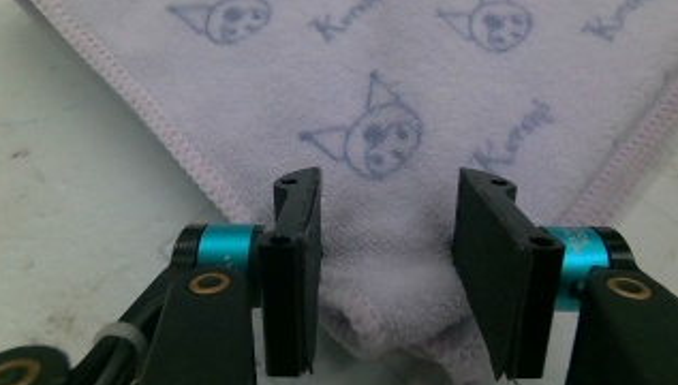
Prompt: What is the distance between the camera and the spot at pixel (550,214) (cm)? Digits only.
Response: 10.4

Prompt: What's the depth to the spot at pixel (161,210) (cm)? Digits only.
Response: 12.4

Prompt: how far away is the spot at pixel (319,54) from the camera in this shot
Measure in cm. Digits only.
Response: 13.4

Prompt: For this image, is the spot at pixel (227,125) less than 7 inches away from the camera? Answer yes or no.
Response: Yes

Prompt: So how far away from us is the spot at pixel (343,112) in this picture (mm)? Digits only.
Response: 122

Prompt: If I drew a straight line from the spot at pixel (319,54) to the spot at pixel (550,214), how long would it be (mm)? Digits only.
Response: 76

